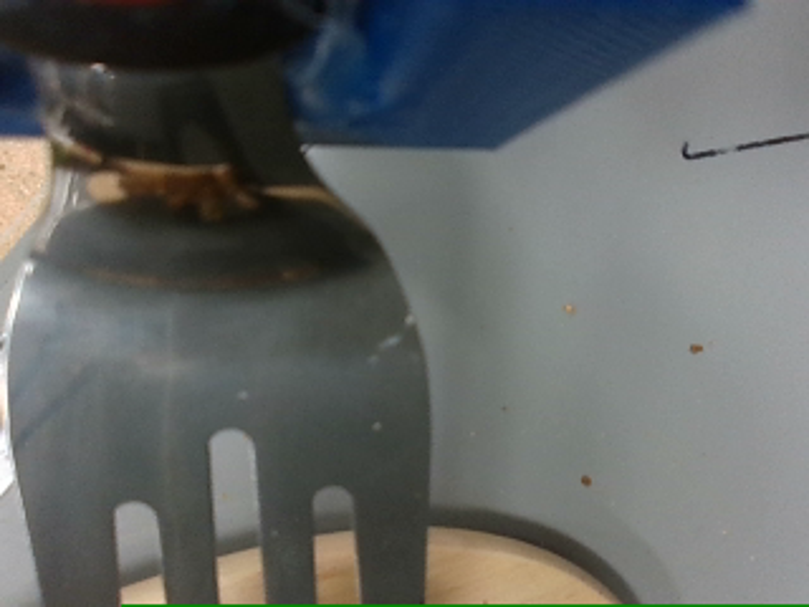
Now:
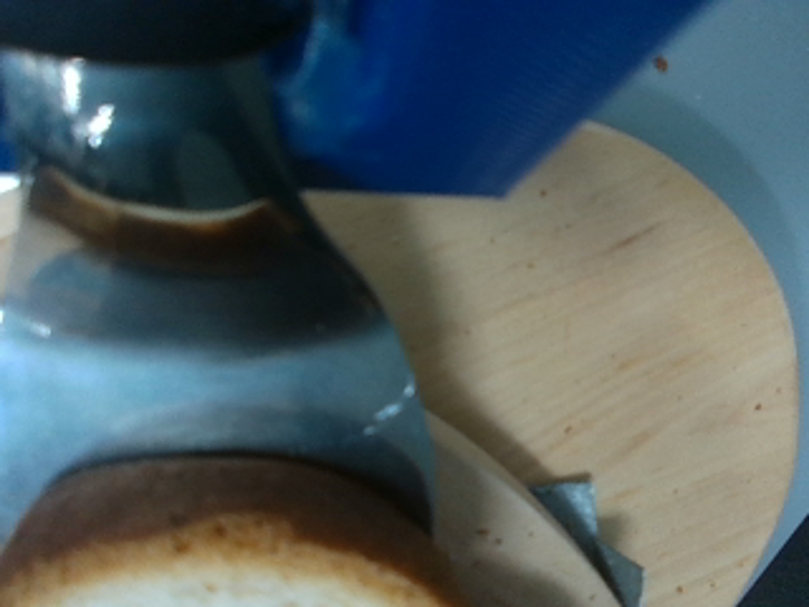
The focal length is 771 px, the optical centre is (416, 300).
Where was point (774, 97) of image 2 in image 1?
[669, 505]
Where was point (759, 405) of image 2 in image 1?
out of view
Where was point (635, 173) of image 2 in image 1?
[550, 589]
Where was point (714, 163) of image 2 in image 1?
[621, 547]
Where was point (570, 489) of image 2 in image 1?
out of view
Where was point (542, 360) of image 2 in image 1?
out of view
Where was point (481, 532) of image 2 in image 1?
out of view
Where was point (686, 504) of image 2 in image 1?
out of view
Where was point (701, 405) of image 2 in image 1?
out of view
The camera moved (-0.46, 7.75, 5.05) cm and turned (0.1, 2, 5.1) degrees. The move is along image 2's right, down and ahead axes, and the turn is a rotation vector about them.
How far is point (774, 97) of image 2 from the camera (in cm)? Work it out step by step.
Same point in image 1: (669, 505)
Lens distortion: small
With the camera's turn undone = (669, 505) rotated by (-0.1, -2, -5.1) degrees = (657, 482)
Shift in y = 482 - 97 = 385 px
Pixels from centre = 482 - 300 = 182 px
Depth = (focal length * move down - pixels from centre * move ahead) / shift = (771 * 7.75 - 182 * 5.05) / 385 = (5975.25 - 919.1) / 385 = 5056.15 / 385 = 13.1 cm
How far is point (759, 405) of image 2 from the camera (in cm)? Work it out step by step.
Same point in image 1: out of view, so can't triangulate
Depth by eye ≈ 12.6 cm
